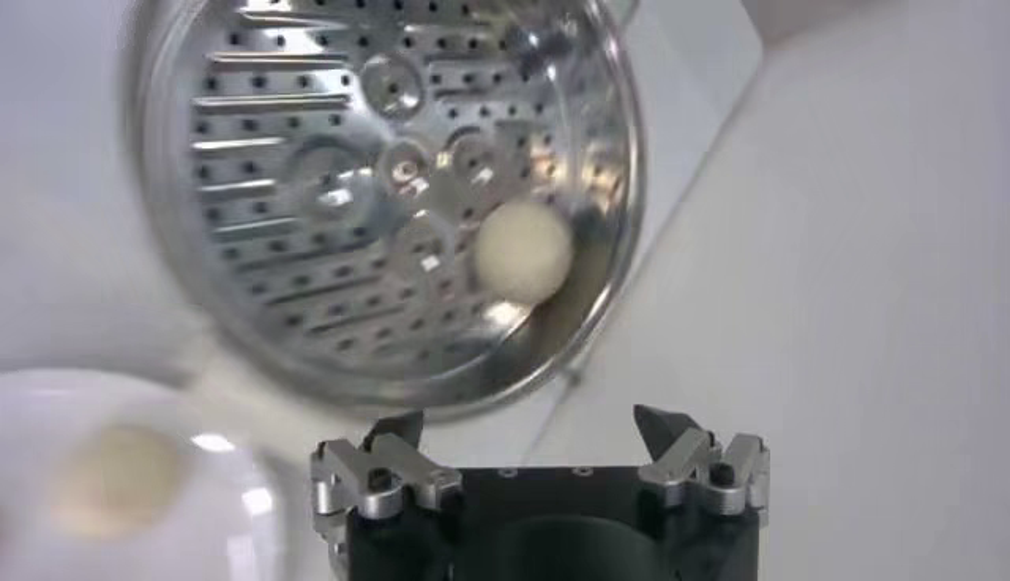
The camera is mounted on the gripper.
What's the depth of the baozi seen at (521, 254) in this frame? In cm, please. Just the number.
36.9
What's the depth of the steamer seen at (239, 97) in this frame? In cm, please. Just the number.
29.0
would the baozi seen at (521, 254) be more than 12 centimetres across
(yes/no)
no
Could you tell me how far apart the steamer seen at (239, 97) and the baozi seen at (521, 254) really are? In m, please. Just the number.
0.197
